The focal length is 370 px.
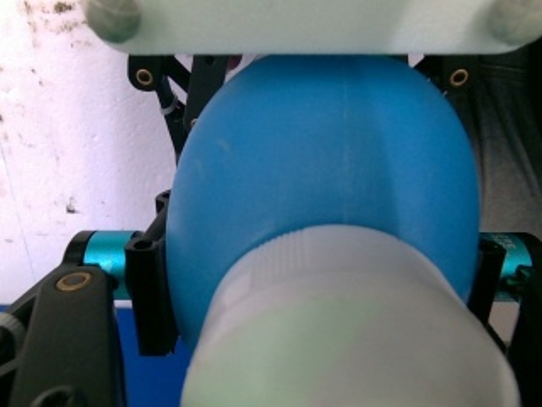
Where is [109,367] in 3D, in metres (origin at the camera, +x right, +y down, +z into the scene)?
(-0.027, 0.028, 0.061)

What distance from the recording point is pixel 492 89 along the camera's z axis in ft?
1.203

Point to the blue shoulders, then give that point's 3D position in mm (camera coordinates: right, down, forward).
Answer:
(320, 170), at (11, -7, 79)

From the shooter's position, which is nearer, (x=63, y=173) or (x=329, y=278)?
(x=329, y=278)

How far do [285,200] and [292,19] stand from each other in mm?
35

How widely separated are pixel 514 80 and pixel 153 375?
15.57 inches

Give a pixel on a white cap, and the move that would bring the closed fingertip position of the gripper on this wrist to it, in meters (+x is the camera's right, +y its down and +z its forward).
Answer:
[346, 331], offset (0.004, 0.011, -0.059)

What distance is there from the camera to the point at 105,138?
25.2 cm

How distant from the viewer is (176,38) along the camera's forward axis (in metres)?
0.067

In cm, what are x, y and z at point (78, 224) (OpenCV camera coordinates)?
(-14.6, 1.6, 27.5)

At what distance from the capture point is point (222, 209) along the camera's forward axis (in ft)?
0.269

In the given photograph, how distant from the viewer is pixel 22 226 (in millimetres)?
273

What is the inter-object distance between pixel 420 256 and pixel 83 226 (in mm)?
264

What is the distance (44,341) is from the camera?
66mm

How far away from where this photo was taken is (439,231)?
0.084 metres

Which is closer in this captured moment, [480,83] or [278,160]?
[278,160]

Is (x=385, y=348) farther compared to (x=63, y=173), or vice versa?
(x=63, y=173)

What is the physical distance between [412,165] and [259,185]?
3.4 centimetres

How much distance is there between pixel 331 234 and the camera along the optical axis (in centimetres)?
7.3
